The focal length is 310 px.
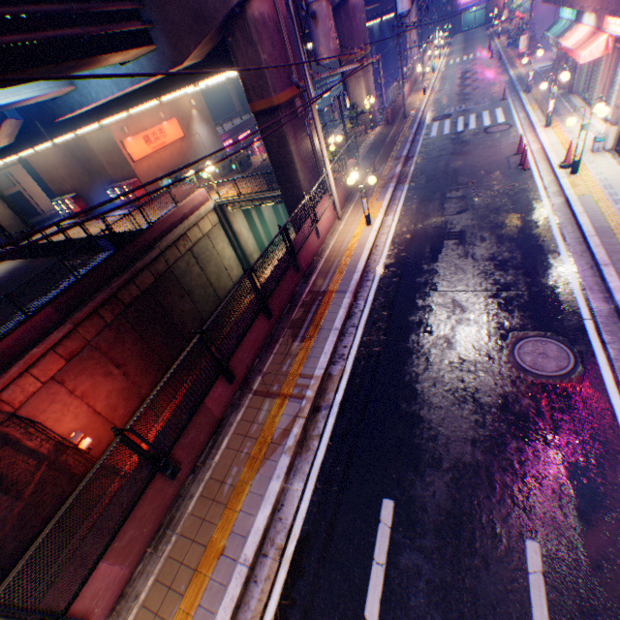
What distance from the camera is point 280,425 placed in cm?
704

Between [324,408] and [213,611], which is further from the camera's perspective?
[324,408]

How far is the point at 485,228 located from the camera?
10812 mm

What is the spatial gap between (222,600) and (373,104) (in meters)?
29.8

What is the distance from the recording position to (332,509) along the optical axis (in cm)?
567

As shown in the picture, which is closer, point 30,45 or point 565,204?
point 30,45

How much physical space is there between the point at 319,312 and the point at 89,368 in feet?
40.1

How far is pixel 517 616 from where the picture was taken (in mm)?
4109

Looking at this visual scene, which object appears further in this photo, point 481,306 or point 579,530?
point 481,306

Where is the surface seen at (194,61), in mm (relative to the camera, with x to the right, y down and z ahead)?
(-4674, -10032, 12516)

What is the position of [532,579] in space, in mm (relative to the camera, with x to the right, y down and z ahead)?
(3098, 3760, 4320)

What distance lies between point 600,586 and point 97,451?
18291 millimetres

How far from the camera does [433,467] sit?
18.7ft

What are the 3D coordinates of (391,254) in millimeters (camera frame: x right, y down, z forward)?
(2971, -2021, 11250)

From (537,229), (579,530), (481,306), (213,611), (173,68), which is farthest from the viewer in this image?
(173,68)

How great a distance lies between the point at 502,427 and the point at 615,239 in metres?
6.66

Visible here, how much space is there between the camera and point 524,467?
5.32 m

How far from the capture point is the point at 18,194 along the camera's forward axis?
38781mm

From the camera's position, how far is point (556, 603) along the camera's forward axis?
410 cm

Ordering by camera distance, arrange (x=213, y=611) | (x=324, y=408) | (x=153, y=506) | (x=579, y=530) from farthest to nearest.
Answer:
(x=324, y=408)
(x=153, y=506)
(x=213, y=611)
(x=579, y=530)

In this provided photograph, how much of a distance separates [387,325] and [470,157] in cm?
1231

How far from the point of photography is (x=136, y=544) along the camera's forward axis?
5629 mm

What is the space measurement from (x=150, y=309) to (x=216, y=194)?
10.2 meters
